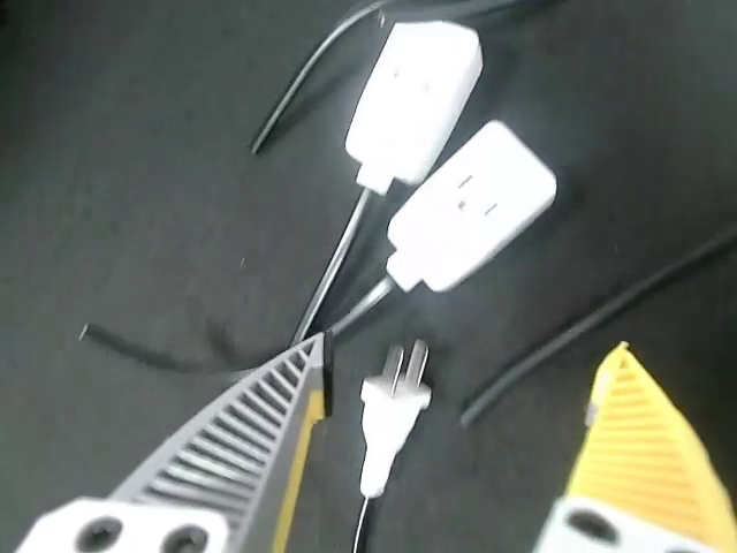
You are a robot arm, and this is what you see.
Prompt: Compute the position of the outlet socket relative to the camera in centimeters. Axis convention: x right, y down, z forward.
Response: (3.6, -1.5, 16.3)

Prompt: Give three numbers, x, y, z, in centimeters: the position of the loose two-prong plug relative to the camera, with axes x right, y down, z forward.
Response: (1.2, 4.8, 17.4)

